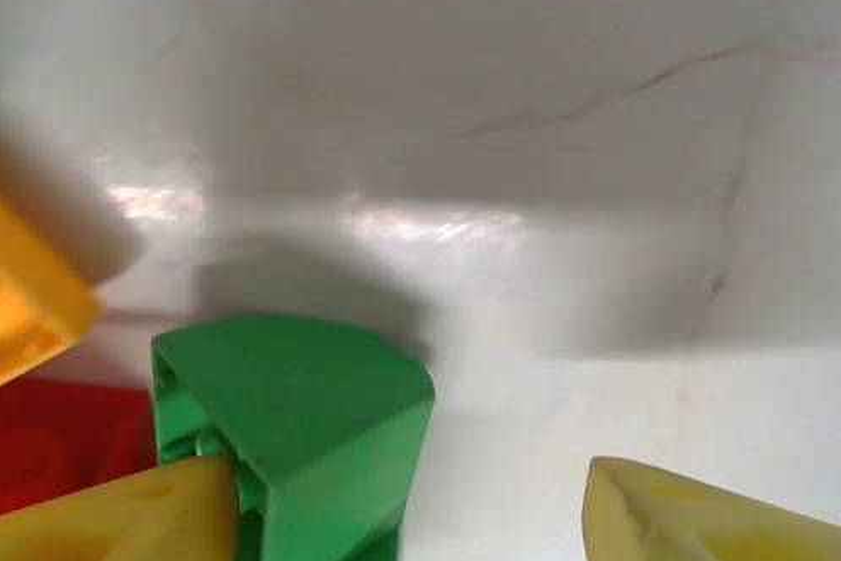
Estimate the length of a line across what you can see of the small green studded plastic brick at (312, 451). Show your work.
True size ≈ 4.2 cm
Edge pixels: (239, 318), (364, 546)
Size in pixels = √((364 − 239)² + (546 − 318)²) = 260 px
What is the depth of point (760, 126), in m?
0.085
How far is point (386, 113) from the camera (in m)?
0.087
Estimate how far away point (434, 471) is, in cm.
12.3
